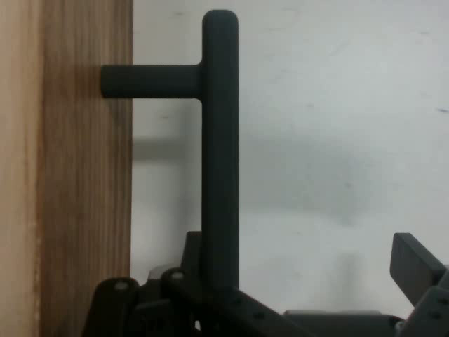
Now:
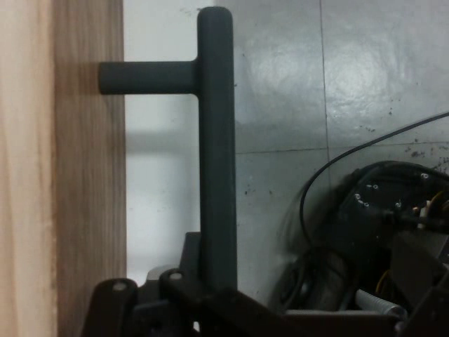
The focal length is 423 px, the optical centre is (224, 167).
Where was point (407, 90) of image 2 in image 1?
out of view
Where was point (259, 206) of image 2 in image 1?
out of view
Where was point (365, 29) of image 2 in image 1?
out of view
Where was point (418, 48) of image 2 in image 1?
out of view
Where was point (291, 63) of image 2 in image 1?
out of view
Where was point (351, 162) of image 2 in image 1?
out of view
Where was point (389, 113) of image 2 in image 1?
out of view
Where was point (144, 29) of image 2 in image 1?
out of view
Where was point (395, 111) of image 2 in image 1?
out of view
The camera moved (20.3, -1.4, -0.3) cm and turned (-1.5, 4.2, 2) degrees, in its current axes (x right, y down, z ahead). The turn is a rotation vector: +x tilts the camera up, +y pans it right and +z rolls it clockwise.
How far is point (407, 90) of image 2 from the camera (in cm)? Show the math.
In image 1: out of view, so can't triangulate
Depth by eye ≈ 40.4 cm
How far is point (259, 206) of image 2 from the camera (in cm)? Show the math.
In image 1: out of view, so can't triangulate
Depth by eye ≈ 39.8 cm
